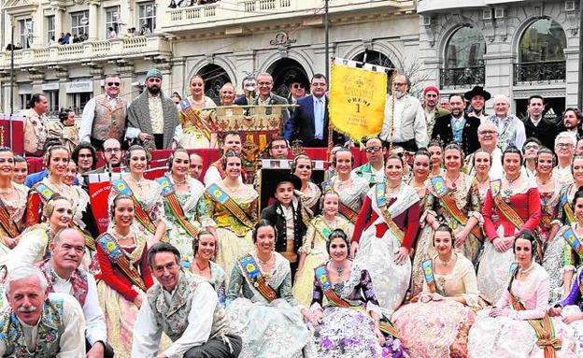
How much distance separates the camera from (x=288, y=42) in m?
31.6

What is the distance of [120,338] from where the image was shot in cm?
841

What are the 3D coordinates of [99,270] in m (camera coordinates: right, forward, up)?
(-1.65, 8.76, -0.79)

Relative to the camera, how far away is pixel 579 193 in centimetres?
888

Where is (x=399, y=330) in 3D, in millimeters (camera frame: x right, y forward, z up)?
(920, 8680, -1290)

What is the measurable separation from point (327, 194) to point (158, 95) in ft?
9.30

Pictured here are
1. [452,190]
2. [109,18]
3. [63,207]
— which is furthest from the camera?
[109,18]

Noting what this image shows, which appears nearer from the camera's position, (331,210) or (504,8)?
(331,210)

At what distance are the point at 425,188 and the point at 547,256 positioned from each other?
1309 millimetres

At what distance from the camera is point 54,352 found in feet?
19.2

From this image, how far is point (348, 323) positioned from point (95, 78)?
30842 mm

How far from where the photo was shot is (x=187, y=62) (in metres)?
35.0

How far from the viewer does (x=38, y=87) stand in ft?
132

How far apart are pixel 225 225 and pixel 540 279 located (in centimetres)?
306

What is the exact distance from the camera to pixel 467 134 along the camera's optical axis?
11.6 metres

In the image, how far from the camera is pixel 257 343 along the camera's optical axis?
823 cm

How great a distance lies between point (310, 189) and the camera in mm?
10062

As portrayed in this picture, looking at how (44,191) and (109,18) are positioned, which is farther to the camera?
(109,18)

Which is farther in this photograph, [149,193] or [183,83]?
[183,83]

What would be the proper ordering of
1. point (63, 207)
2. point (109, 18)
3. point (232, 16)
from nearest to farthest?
1. point (63, 207)
2. point (232, 16)
3. point (109, 18)

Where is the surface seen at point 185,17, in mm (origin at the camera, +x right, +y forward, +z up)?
(-3569, 34281, 5440)

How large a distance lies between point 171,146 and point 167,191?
2.35m

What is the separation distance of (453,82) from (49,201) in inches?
817
